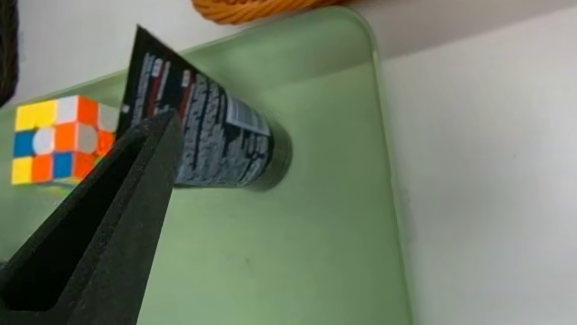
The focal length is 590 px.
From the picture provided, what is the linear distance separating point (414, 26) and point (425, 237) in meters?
0.13

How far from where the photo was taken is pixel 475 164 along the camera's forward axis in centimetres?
33.3

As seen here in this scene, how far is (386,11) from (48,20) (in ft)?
0.99

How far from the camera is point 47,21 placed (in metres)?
0.52

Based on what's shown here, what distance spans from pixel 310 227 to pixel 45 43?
295 millimetres

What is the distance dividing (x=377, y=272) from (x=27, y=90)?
0.34 m

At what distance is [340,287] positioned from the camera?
0.35 m

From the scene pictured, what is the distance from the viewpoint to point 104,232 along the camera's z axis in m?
0.09

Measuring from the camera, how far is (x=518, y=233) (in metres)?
0.32

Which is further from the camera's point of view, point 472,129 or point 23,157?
point 23,157

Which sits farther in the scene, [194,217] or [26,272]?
[194,217]

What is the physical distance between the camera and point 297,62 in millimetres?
396

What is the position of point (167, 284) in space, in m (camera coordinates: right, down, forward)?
(-0.080, 0.082, 0.410)

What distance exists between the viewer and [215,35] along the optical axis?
17.12 inches

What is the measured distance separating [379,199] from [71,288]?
0.940 ft

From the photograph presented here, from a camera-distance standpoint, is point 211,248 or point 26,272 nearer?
point 26,272

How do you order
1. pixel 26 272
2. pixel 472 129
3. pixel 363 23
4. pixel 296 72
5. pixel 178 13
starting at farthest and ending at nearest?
1. pixel 178 13
2. pixel 296 72
3. pixel 363 23
4. pixel 472 129
5. pixel 26 272

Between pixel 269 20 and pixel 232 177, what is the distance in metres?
0.14

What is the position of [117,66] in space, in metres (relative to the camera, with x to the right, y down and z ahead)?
(-0.131, -0.074, 0.473)

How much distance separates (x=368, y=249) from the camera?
35.0cm

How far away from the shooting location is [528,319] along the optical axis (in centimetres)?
30.4

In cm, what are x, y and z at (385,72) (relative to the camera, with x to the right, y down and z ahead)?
(6.2, -5.7, 37.0)

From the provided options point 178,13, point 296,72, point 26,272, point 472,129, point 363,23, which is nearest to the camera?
point 26,272
